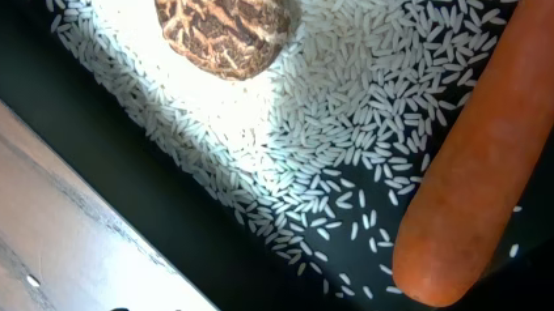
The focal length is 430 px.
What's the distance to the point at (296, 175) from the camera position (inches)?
6.4 inches
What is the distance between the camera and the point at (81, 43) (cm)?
15.5 centimetres
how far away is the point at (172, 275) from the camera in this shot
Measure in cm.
18.0 centimetres
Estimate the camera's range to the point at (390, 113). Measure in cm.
15.4 centimetres
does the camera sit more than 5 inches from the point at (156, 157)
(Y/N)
Y
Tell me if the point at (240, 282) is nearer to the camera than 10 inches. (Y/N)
Y
